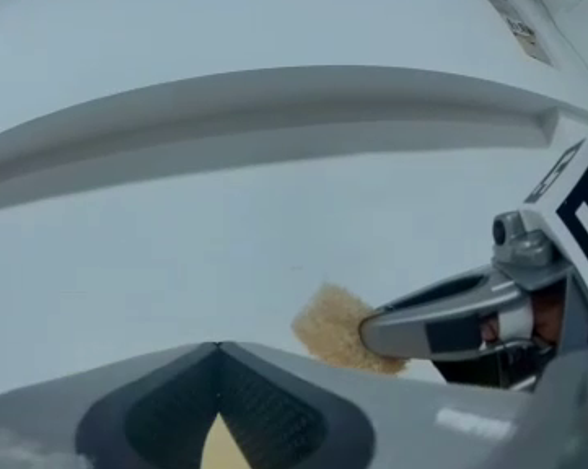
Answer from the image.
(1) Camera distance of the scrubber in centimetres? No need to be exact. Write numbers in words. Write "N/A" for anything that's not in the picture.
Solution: eighteen centimetres
